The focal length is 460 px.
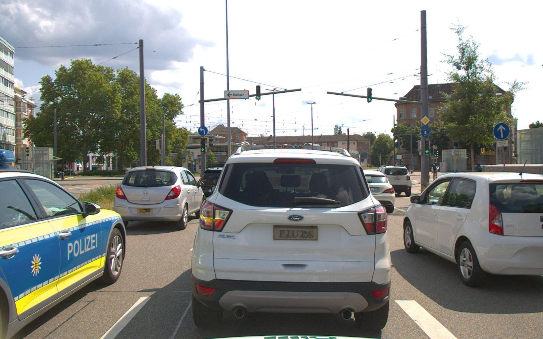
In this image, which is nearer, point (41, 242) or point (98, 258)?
point (41, 242)

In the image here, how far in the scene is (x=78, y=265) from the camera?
4.63 meters

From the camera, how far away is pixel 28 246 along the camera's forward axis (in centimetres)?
391

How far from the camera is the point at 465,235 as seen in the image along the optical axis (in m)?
6.23

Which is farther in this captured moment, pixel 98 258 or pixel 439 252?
pixel 439 252

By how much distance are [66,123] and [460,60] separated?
235 feet

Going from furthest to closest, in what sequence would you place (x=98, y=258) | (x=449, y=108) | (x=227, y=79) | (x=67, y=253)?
(x=227, y=79) > (x=449, y=108) > (x=98, y=258) > (x=67, y=253)

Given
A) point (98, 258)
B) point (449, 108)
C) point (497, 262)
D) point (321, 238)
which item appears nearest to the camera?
point (321, 238)

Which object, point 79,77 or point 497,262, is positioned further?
point 79,77

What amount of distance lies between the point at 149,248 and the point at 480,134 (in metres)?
16.8

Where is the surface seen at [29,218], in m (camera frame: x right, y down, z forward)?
(-2.08, 0.41, 3.85)

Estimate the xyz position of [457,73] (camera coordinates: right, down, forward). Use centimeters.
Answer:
(809, -398, 2041)

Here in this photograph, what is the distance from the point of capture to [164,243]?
9045mm

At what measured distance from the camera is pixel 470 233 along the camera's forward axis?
606 centimetres

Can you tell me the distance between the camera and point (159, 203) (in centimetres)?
1046

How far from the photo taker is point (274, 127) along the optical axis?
3013 inches

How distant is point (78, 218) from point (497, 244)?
16.1ft

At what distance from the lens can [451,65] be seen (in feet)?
66.3

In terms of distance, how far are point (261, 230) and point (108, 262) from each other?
2.73 metres

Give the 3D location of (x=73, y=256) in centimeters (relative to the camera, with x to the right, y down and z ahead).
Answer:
(-198, 84, 446)

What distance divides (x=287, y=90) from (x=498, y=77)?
1221 centimetres

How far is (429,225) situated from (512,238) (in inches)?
77.5

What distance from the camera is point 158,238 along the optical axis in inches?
384
